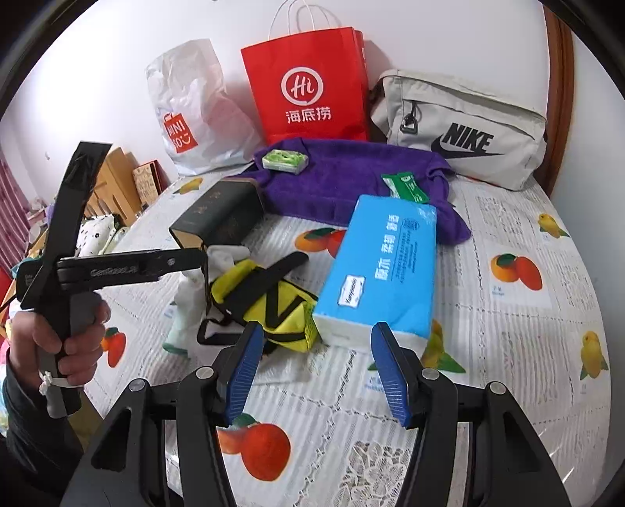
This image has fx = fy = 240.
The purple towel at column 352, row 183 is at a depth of 37.1 cm.
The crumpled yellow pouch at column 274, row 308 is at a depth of 20.1 cm.
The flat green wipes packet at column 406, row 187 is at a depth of 33.1 cm.
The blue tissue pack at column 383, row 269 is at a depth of 18.4 cm.
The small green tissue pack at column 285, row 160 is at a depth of 41.2 cm.
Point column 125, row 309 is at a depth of 27.2 cm.
